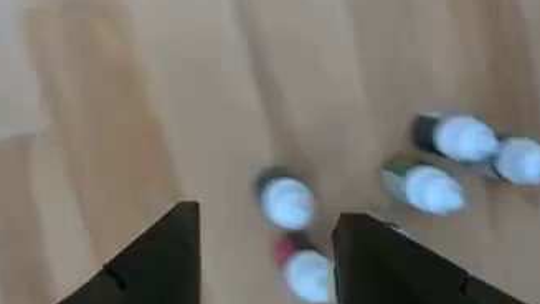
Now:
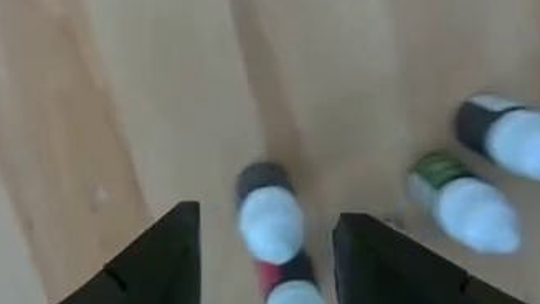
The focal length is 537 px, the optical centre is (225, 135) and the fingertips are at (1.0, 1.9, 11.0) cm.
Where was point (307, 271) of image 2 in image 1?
[312, 244]
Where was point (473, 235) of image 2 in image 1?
[429, 201]
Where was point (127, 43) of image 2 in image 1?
[173, 83]
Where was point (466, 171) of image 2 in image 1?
[421, 160]
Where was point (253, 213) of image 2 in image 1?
[272, 196]
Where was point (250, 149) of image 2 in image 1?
[263, 157]
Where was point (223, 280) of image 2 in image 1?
[244, 260]
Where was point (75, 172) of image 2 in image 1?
[130, 182]
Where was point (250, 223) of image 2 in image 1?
[269, 203]
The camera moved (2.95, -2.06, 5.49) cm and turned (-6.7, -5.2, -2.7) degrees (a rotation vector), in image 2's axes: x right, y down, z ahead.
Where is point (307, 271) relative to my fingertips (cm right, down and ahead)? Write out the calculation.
In image 1: (312, 244)
Lens distortion: small
Corrected for the turn = (312, 244) rotated by (6.7, 5.2, 2.7) degrees = (357, 186)
Parallax in y = 186 - 271 = -85 px
Pixels from centre = 186 - 135 = 51 px
Depth = (focal length · move down - pixels from centre · move ahead) / parallax = (537 · (-2.06) - 51 · 5.49) / (-85) = (-1106.22 - 279.99) / (-85) = -1386.21 / (-85) = 16.3 cm
Right of the camera = (x - centre x) · depth / focal length = (307 - 225) · 16.3 / 537 = 2.5 cm
Down from the camera = (y - centre y) · depth / focal length = (271 - 135) · 16.3 / 537 = 4.1 cm
Offset = (right, down, depth) - fingertips = (2.5, 4.1, 16.3) - (1.0, 1.9, 11.0) = (1.5, 2.2, 5.3) cm
Between the fingers? no
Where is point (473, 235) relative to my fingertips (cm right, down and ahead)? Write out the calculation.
In image 1: (429, 201)
Lens distortion: small
Corrected for the turn = (429, 201) rotated by (6.7, 5.2, 2.7) degrees = (483, 150)
Parallax in y = 150 - 235 = -85 px
Pixels from centre = 150 - 135 = 15 px
Depth = (focal length · move down - pixels from centre · move ahead) / parallax = (537 · (-2.06) - 15 · 5.49) / (-85) = (-1106.22 - 82.35) / (-85) = -1188.57 / (-85) = 14.0 cm
Right of the camera = (x - centre x) · depth / focal length = (473 - 225) · 14.0 / 537 = 6.5 cm
Down from the camera = (y - centre y) · depth / focal length = (235 - 135) · 14.0 / 537 = 2.6 cm
Offset = (right, down, depth) - fingertips = (6.5, 2.6, 14.0) - (1.0, 1.9, 11.0) = (5.5, 0.7, 3.0) cm
Between the fingers? no
